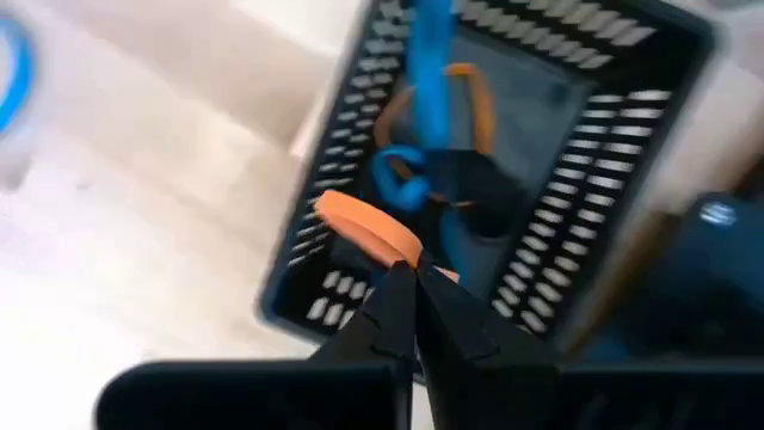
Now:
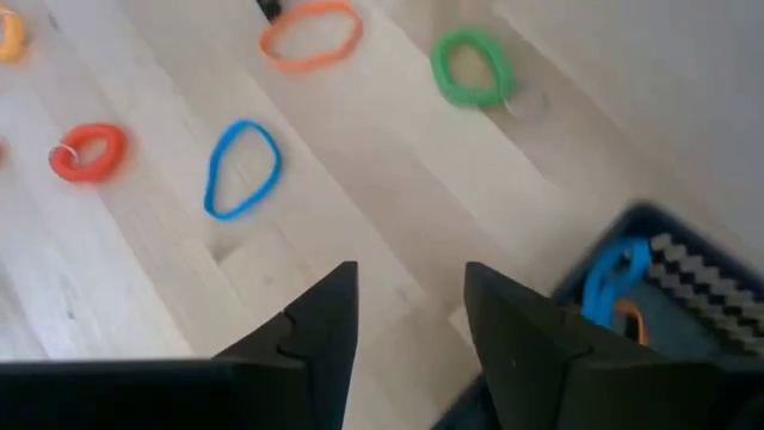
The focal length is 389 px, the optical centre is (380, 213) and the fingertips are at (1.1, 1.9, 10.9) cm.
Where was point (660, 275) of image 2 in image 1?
[478, 12]
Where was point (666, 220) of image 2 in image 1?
out of view
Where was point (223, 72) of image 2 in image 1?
out of view
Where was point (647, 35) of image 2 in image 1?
out of view
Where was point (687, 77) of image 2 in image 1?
out of view
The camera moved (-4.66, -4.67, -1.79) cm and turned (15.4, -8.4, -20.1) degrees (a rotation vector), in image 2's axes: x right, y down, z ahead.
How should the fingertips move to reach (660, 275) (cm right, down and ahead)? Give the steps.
Match in image 1: (478, 12)
Lens distortion: small
With the camera's turn undone = (478, 12) rotated by (-15.4, 8.4, 20.1) degrees = (575, 174)
Disparity in y = 174 - 275 = -101 px
Pixels from centre = 174 - 213 = -39 px
Depth = (focal length * move down - pixels from centre * move ahead) / disparity = (389 * (-4.67) - (-39) * (-1.79)) / (-101) = (-1816.63 - 69.81) / (-101) = -1886.44 / (-101) = 18.7 cm
Right of the camera = (x - centre x) * depth / focal length = (660 - 380) * 18.7 / 389 = 13.5 cm
Down from the camera = (y - centre y) * depth / focal length = (275 - 213) * 18.7 / 389 = 3.0 cm
Offset = (right, down, depth) - fingertips = (13.5, 3.0, 18.7) - (1.1, 1.9, 10.9) = (12.4, 1.1, 7.8) cm
Between the fingers? no
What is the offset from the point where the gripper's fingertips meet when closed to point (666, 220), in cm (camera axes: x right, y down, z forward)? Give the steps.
Match in image 1: out of view, so can't triangulate
Depth by eye: about 15.1 cm
Right of the camera: about 11.3 cm
Down from the camera: about 0.3 cm
Offset = (right, down, depth) - fingertips = (11.3, 0.3, 15.1) - (1.1, 1.9, 10.9) = (10.2, -1.6, 4.2) cm
Between the fingers? no
